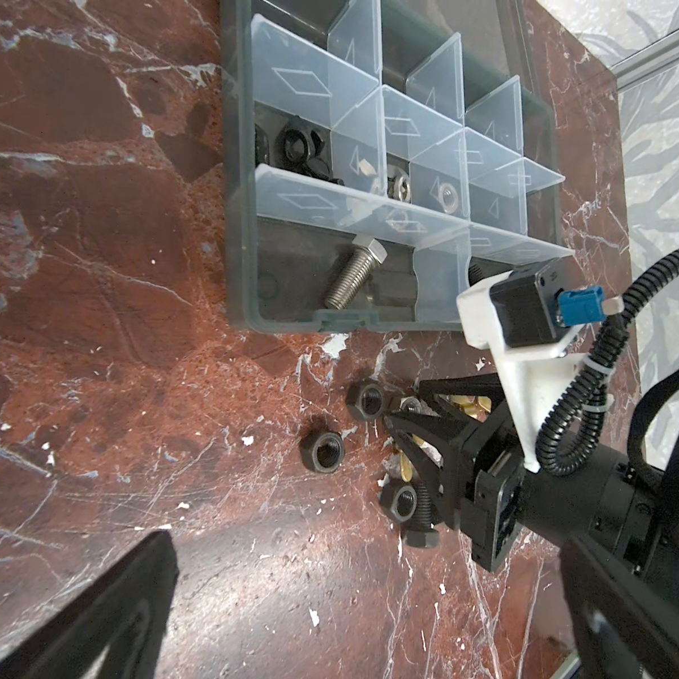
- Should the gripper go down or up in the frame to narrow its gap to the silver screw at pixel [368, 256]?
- up
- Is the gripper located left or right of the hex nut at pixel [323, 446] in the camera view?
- right
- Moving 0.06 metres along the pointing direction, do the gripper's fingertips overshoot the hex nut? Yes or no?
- no
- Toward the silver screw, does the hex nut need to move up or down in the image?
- up
